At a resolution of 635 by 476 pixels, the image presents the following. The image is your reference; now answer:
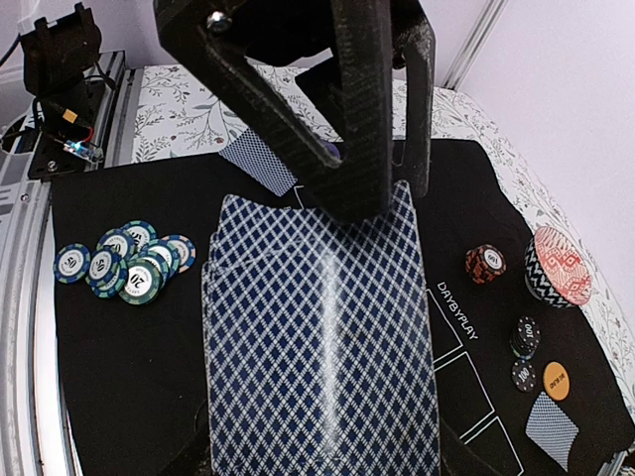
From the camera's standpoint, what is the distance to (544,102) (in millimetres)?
536

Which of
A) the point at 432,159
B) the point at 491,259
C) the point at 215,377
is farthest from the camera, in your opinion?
the point at 432,159

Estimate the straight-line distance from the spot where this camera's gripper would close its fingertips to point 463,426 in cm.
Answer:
24.2

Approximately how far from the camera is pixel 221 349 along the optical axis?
2.82 inches

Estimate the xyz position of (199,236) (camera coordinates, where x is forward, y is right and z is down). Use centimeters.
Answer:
(29.9, -11.0, 0.1)

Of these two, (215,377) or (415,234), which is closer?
(215,377)

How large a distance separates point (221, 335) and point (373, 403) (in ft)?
0.124

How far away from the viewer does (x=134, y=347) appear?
0.226 meters

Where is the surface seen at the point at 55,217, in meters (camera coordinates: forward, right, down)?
(0.254, -0.253, -0.017)

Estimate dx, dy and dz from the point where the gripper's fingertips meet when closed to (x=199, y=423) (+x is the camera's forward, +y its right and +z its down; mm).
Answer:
(116, -88, 84)

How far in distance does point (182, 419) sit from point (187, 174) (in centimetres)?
23.5

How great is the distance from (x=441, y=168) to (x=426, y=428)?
44.4 cm

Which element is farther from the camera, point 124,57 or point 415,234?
point 124,57

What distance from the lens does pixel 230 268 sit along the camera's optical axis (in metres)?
0.083

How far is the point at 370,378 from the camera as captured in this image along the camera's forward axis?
7.2 cm

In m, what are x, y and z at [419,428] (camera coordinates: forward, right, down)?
(0.065, 0.022, 0.043)

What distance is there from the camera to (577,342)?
1.142ft

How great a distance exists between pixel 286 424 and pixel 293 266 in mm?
39

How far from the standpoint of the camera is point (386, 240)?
0.088 metres

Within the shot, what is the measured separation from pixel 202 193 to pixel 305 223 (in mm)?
261

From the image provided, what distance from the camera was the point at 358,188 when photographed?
0.079m

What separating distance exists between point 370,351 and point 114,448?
227mm

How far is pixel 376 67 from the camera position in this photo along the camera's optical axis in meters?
0.066

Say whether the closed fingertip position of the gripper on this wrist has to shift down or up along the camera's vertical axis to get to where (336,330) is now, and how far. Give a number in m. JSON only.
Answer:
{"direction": "up", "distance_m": 0.030}

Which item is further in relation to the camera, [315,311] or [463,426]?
[463,426]

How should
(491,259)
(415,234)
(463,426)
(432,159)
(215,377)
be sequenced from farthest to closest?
(432,159), (491,259), (463,426), (415,234), (215,377)

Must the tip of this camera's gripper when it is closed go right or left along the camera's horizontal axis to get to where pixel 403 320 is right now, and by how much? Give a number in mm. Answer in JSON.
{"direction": "right", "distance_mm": 19}
